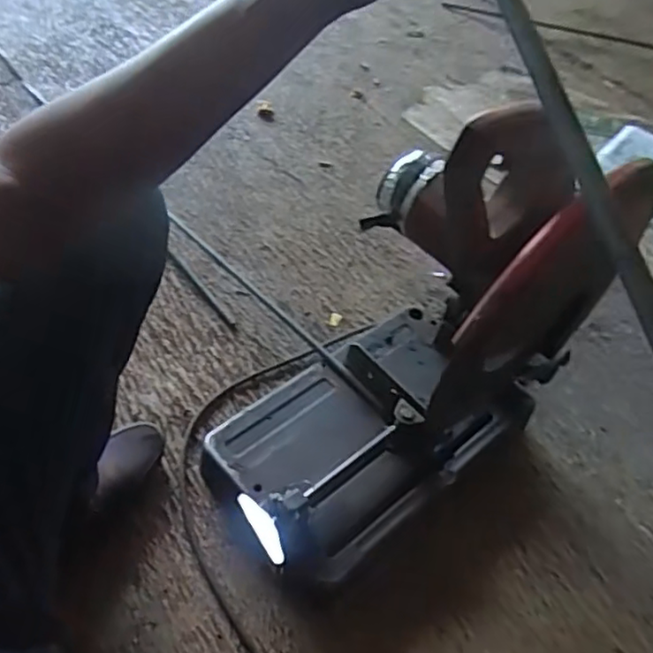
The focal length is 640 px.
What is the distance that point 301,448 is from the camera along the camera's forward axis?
868 mm

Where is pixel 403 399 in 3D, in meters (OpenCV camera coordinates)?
(0.102, 0.100, 0.892)

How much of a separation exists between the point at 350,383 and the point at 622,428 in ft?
1.572

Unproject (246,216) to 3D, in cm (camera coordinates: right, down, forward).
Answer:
(-16.1, -22.1, 127.8)

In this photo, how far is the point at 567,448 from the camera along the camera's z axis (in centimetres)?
105.6

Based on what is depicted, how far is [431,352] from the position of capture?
103.3 centimetres

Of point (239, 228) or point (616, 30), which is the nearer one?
point (239, 228)

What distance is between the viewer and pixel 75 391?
0.595m

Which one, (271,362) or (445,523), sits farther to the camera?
(271,362)

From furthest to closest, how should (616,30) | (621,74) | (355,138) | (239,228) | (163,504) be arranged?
(616,30)
(621,74)
(355,138)
(239,228)
(163,504)

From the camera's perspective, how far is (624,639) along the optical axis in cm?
87.1

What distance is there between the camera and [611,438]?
3.570ft

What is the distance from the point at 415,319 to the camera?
109.1 cm

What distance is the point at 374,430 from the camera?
0.881 metres

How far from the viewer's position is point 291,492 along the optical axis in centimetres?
77.2

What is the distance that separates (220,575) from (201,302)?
0.474m

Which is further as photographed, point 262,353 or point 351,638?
point 262,353

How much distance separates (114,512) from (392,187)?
536 millimetres

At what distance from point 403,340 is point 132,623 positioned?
565 millimetres

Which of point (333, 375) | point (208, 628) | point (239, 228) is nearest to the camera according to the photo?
point (208, 628)

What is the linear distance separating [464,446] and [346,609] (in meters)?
0.269

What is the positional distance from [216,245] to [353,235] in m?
0.279

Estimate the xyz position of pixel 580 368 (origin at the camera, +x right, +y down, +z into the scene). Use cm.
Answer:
(44.2, 7.3, 118.2)
